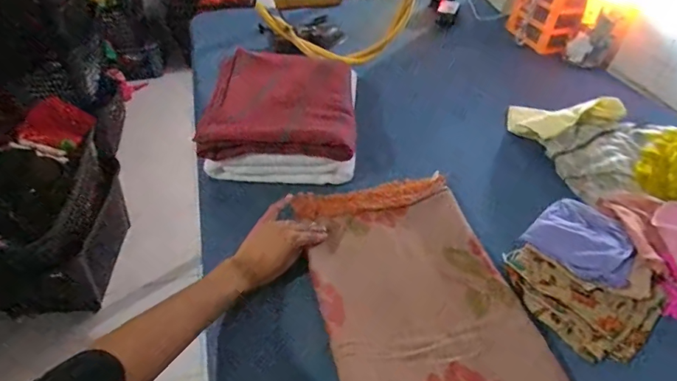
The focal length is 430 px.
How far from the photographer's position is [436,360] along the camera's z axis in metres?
0.51

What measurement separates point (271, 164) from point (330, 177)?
102 millimetres

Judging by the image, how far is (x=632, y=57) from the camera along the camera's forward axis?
0.99 m

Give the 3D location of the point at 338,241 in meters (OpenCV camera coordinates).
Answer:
(-0.001, 0.075, 0.634)

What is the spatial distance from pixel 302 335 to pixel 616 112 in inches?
26.55

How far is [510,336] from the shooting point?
52.1 centimetres

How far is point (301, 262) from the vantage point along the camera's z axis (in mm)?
592

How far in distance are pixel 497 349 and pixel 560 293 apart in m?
0.12

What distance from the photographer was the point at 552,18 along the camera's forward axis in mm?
1032

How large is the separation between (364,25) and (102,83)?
6.013 ft

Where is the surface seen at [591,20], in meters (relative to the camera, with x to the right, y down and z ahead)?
(0.610, -0.409, 1.030)

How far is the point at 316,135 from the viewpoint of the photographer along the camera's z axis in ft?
2.27

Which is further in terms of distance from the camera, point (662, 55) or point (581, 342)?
point (662, 55)

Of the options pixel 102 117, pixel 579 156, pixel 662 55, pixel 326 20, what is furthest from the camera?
pixel 102 117

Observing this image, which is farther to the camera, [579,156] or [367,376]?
[579,156]

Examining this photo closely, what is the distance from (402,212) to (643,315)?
1.112 ft

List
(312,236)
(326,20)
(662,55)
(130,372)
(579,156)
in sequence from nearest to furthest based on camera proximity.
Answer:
(130,372), (312,236), (579,156), (662,55), (326,20)

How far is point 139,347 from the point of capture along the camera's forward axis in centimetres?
41.1

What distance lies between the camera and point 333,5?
3.822 ft

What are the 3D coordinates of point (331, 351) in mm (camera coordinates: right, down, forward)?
(-8, 194, 516)

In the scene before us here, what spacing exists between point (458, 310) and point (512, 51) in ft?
2.87

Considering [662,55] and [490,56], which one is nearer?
[662,55]

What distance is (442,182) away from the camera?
2.326ft
